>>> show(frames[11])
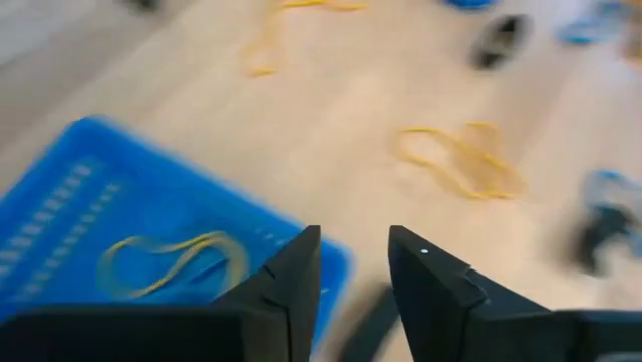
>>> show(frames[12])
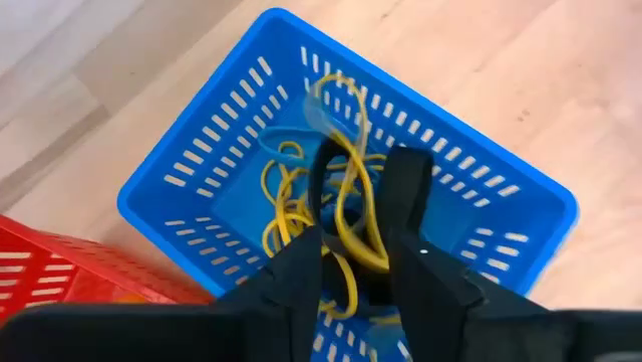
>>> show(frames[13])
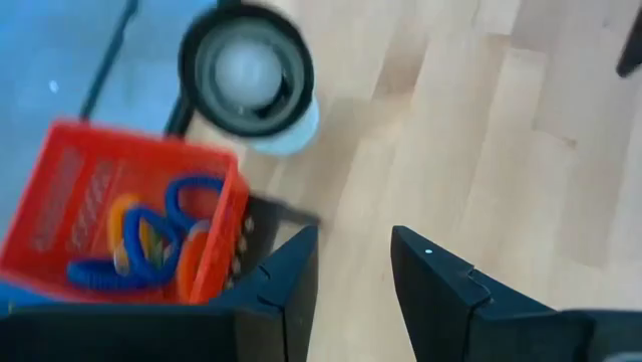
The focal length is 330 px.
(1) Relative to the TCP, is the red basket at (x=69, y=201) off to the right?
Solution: no
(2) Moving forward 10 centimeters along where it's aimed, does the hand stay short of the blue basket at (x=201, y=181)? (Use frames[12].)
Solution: no
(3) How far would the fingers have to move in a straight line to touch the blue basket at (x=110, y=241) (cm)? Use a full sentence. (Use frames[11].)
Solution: Measured from the fingertips, the blue basket at (x=110, y=241) is 16.3 centimeters away.
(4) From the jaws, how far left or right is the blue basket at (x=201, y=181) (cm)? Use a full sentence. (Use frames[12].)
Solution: The lateral offset of the blue basket at (x=201, y=181) from the gripper fingertips is 7.5 centimeters to the left.
